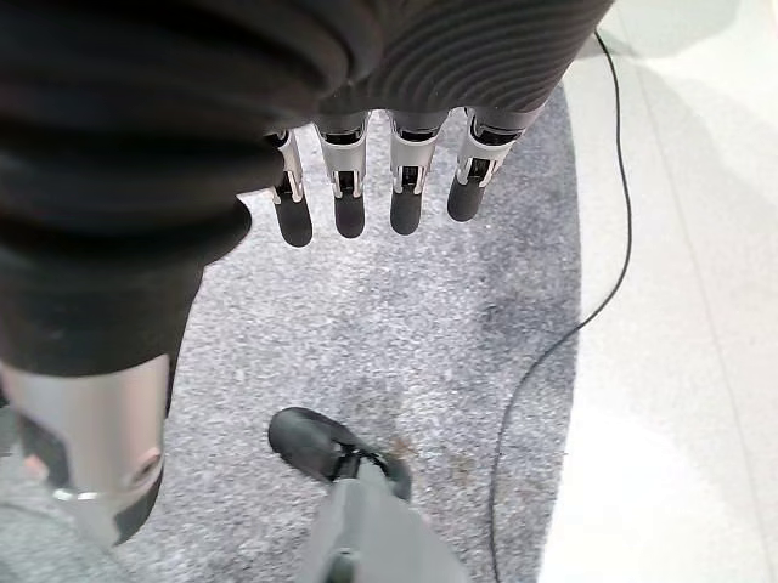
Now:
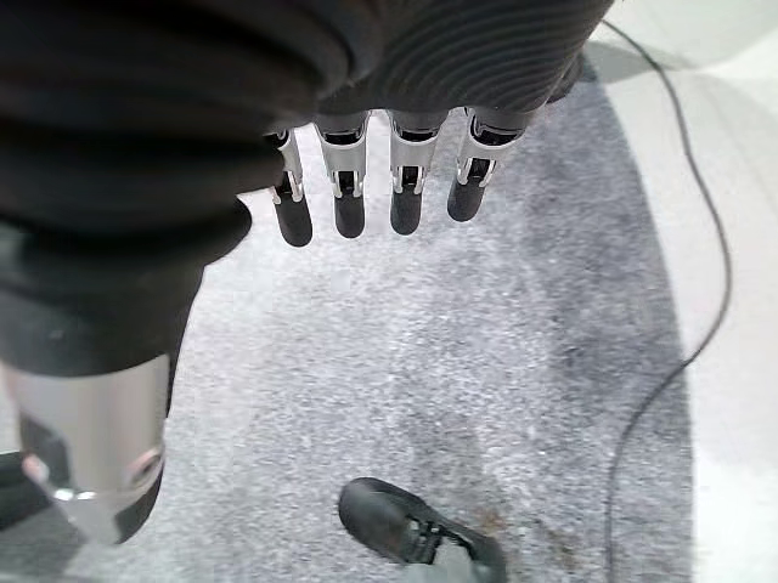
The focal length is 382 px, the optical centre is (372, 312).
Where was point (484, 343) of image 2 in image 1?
[419, 295]
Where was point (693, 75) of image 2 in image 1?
[636, 66]
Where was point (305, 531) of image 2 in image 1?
[233, 455]
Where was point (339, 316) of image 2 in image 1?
[284, 258]
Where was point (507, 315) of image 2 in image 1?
[443, 272]
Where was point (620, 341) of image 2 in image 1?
[533, 303]
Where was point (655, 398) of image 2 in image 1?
[551, 352]
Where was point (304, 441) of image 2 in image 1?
[238, 374]
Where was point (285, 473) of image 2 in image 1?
[215, 403]
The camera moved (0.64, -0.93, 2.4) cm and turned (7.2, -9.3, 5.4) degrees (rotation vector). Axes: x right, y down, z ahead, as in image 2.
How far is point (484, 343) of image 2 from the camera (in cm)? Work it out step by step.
Match in image 1: (419, 295)
Lens distortion: small
With the camera's turn undone = (419, 295) rotated by (-7.2, 9.3, -5.4) degrees = (484, 336)
Parallax in y = 336 - 343 = -7 px, too small to triangulate
Estimated depth ≈ 53.6 cm
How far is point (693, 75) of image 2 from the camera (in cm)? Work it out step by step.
Match in image 1: (636, 66)
Lens distortion: small
With the camera's turn undone = (636, 66) rotated by (-7.2, 9.3, -5.4) degrees = (688, 76)
Parallax in x = 688 - 693 = -5 px, too small to triangulate
Estimated depth ≈ 70.5 cm
